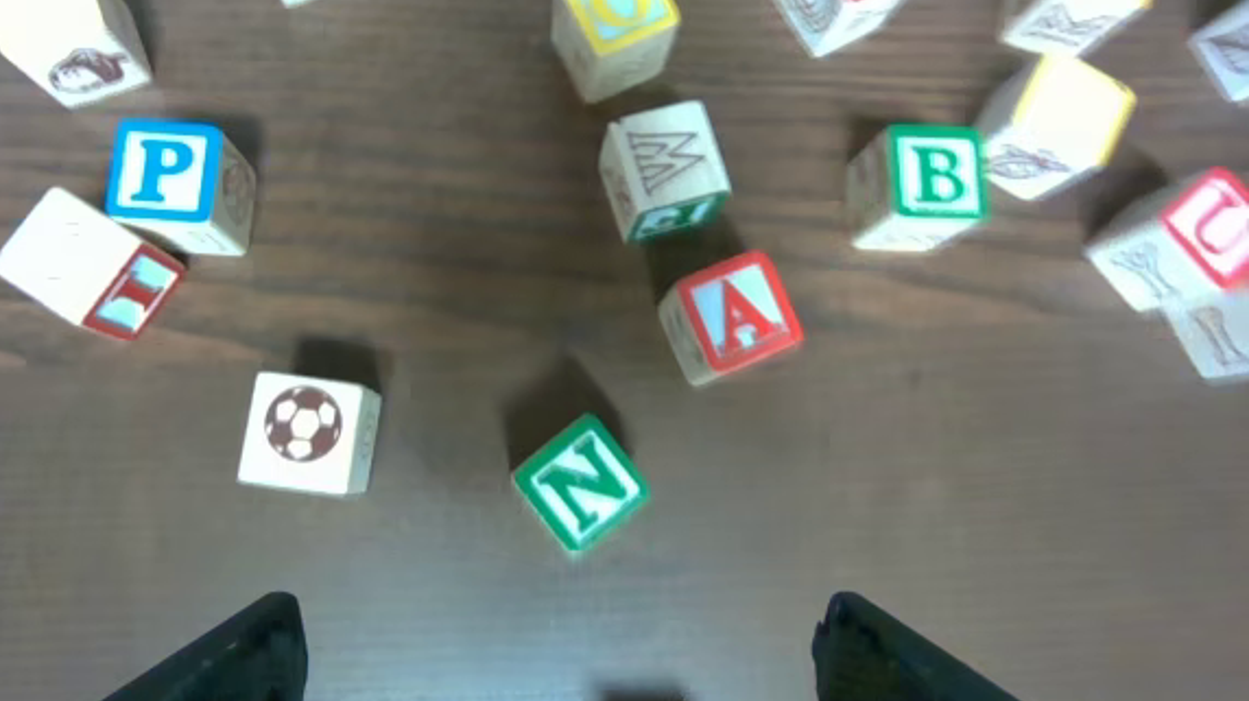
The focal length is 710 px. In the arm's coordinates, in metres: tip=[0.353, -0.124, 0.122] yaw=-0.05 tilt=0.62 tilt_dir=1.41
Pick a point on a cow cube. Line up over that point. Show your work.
Cow cube: pixel (66, 38)
Going straight down, the gripper lands at: (518, 558)
Error right in the image: about -0.138 m
Error up in the image: about 0.150 m
Image right, in the arm's axes = (cos(yaw), sin(yaw)) = (cos(-0.05), sin(-0.05)) = (0.999, -0.050)
Image up, in the arm's axes = (-sin(yaw), cos(yaw)) = (0.050, 0.999)
Move = error right * image right + error up * image up = -0.138 * (0.999, -0.050) + 0.150 * (0.050, 0.999) = (-0.130, 0.157) m
New position = tip + move = (0.353, -0.124) + (-0.130, 0.157) = (0.223, 0.033) m
Length of the move = sqrt((-0.130)^2 + 0.157^2) = 0.204 m
Lined up to begin with (within 0.02 m)? 0.204 >= 0.02, so no
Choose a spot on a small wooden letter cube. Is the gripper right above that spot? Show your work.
Small wooden letter cube: pixel (315, 416)
Going straight down, the gripper lands at: (518, 558)
Error right in the image: about -0.058 m
Error up in the image: about 0.040 m
Image right, in the arm's axes = (cos(yaw), sin(yaw)) = (cos(-0.05), sin(-0.05)) = (0.999, -0.050)
Image up, in the arm's axes = (-sin(yaw), cos(yaw)) = (0.050, 0.999)
Move = error right * image right + error up * image up = -0.058 * (0.999, -0.050) + 0.040 * (0.050, 0.999) = (-0.056, 0.043) m
New position = tip + move = (0.353, -0.124) + (-0.056, 0.043) = (0.297, -0.081) m
Length of the move = sqrt((-0.056)^2 + 0.043^2) = 0.071 m
Lined up (within 0.02 m)? 0.071 >= 0.02, so no
